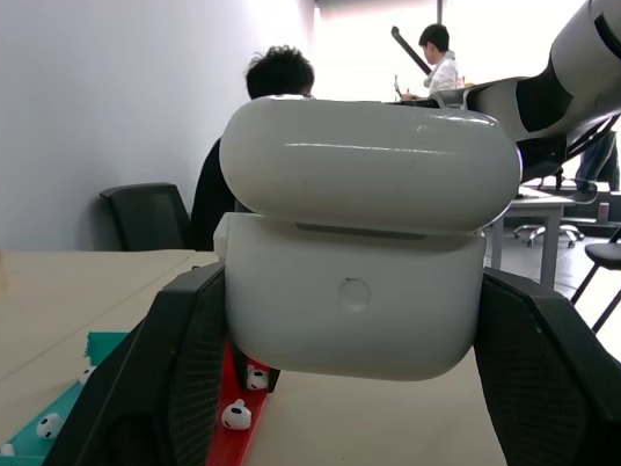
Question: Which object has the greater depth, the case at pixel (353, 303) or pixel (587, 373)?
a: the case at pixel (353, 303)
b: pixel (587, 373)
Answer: a

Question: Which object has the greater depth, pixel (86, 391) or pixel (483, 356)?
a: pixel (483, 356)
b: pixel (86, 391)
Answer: a

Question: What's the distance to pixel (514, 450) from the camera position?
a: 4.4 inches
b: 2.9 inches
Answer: b

